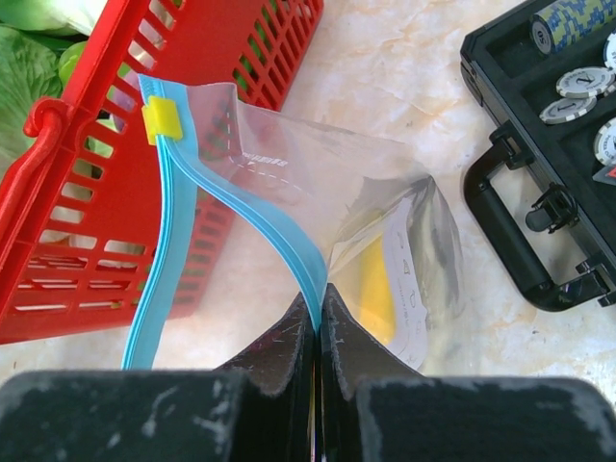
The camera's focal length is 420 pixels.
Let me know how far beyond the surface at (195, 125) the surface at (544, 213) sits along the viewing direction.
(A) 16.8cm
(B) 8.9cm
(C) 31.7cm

(A) 16.8cm

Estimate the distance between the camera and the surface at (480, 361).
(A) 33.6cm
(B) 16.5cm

(A) 33.6cm

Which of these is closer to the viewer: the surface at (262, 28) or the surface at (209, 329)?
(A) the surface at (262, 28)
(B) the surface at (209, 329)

(A) the surface at (262, 28)

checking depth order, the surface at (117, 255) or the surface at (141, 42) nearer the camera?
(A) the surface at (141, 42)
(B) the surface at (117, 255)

(A) the surface at (141, 42)

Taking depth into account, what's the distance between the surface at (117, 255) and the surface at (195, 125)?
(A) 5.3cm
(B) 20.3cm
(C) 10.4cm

(B) 20.3cm

